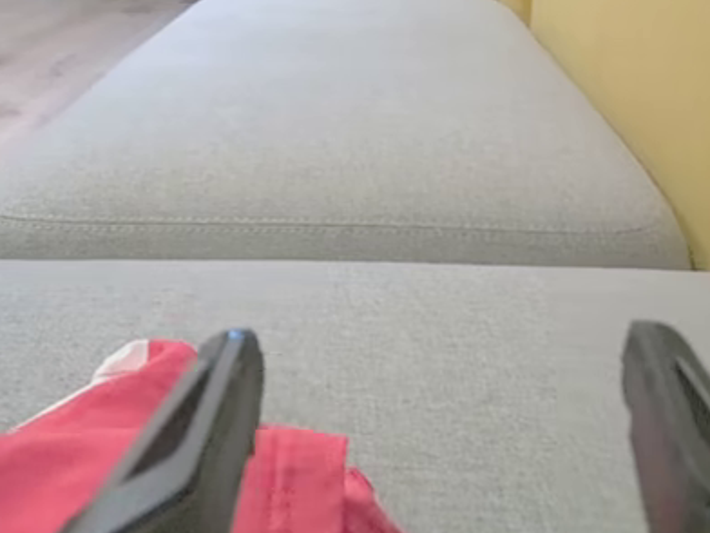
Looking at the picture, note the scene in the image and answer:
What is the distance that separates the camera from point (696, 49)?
2.438ft

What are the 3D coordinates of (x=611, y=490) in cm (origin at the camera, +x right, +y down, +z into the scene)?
(8.8, 7.7, 29.8)

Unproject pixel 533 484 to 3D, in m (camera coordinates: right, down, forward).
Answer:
(0.061, 0.074, 0.298)

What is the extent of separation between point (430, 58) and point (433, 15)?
29.9 cm

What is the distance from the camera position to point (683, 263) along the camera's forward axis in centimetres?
67.1

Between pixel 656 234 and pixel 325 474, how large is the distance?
497 mm

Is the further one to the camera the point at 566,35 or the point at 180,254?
the point at 566,35

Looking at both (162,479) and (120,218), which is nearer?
(162,479)

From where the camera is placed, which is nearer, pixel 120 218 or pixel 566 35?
pixel 120 218

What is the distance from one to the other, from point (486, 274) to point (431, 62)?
553 millimetres

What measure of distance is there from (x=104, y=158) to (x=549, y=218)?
13.44 inches

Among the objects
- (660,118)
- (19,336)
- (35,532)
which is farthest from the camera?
(660,118)

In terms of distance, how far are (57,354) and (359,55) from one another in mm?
681

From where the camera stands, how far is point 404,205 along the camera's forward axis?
0.65 m

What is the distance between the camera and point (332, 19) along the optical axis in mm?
1177

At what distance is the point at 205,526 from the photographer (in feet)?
0.28

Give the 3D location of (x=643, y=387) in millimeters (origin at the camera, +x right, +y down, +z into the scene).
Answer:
(32, 13, 95)

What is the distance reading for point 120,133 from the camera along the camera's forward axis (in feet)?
2.44

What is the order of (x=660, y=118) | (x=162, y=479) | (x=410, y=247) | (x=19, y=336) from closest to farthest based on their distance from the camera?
(x=162, y=479)
(x=19, y=336)
(x=410, y=247)
(x=660, y=118)

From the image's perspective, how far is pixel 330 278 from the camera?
0.47 metres

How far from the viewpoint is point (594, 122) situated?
2.839ft

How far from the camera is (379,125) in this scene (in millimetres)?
747

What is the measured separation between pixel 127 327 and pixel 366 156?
0.34 m
